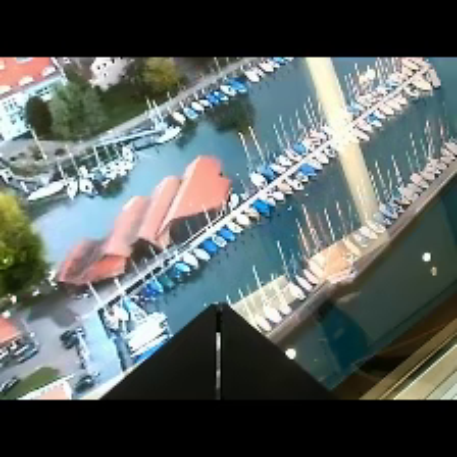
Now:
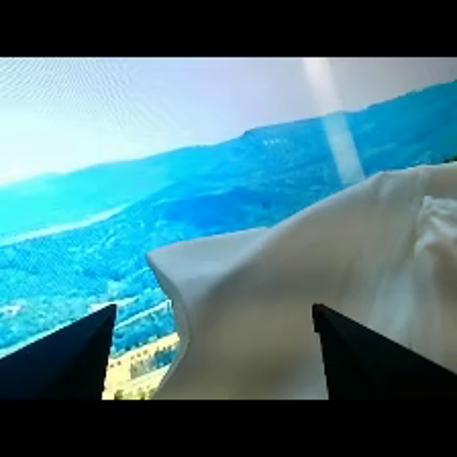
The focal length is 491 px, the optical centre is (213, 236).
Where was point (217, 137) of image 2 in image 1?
out of view
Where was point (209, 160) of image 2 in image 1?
out of view
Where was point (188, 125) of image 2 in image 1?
out of view
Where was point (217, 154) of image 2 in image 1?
out of view
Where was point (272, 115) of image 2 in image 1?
out of view
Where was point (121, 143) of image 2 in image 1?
out of view
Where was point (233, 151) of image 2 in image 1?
out of view
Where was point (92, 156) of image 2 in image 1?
out of view
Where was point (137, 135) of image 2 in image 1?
out of view
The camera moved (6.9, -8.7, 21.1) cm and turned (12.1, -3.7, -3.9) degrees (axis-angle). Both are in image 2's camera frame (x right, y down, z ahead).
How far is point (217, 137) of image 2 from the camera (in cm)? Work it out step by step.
Match in image 1: out of view, so can't triangulate
Estimated depth ≈ 36.9 cm
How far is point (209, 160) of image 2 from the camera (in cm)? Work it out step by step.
Match in image 1: out of view, so can't triangulate
Estimated depth ≈ 36.6 cm
